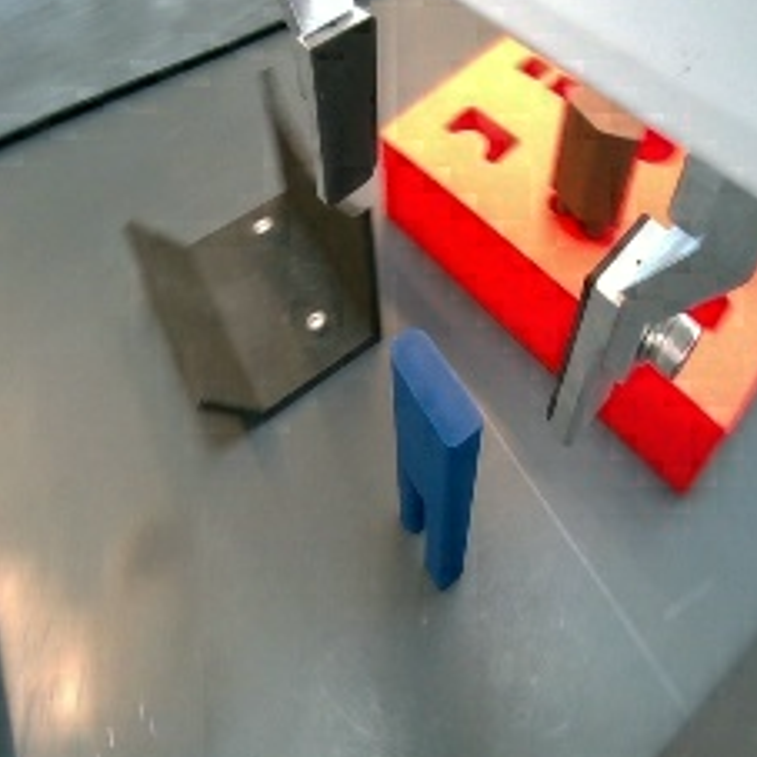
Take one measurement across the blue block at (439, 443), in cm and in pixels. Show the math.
True size: about 9.9 cm
Edges: (434, 347), (447, 586)
Apparent size = sqrt((447 - 434)^2 + (586 - 347)^2) = 239 px
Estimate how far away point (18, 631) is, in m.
0.241
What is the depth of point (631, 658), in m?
0.232
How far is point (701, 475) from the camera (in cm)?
27.1
